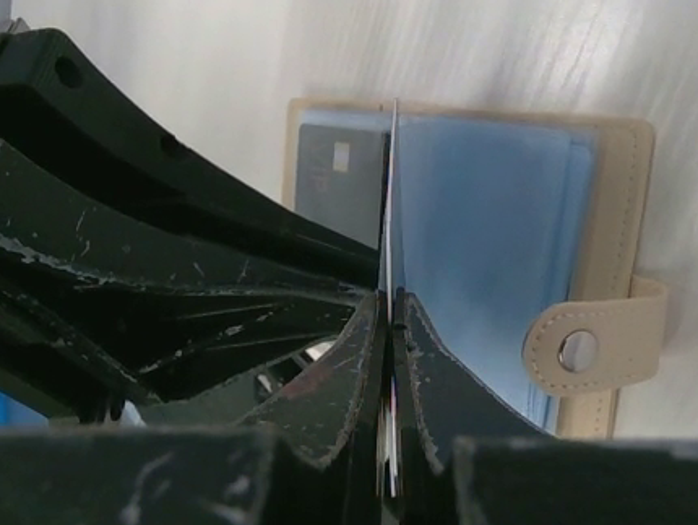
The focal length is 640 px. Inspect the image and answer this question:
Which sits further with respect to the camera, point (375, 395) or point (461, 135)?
point (461, 135)

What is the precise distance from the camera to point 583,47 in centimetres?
17.0

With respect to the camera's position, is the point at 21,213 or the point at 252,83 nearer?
the point at 21,213

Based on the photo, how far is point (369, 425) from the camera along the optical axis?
3.04 inches

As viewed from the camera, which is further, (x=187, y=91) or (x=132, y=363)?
(x=187, y=91)

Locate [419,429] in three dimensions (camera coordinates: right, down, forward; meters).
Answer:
(0.008, 0.019, 0.075)

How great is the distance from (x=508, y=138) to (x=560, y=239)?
35 millimetres

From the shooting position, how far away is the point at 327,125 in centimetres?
25.4

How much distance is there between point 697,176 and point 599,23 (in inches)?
1.98

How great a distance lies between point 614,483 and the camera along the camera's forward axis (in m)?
0.032

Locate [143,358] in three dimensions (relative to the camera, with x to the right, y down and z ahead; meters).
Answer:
(-0.057, 0.026, 0.185)

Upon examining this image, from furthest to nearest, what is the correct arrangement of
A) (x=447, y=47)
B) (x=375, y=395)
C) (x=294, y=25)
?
(x=294, y=25) → (x=447, y=47) → (x=375, y=395)

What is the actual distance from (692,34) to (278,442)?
15.7 centimetres

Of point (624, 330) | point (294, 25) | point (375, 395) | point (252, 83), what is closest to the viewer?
point (375, 395)

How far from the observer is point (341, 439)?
70 mm

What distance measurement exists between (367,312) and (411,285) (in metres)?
0.094

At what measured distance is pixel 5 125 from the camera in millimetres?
151

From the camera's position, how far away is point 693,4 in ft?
0.478

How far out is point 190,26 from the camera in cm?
34.6

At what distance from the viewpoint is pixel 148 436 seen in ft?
0.117

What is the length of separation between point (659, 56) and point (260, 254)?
0.121 meters

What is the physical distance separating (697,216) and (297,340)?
120 mm

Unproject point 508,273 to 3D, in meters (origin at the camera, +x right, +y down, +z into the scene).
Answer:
(0.049, 0.003, 0.190)
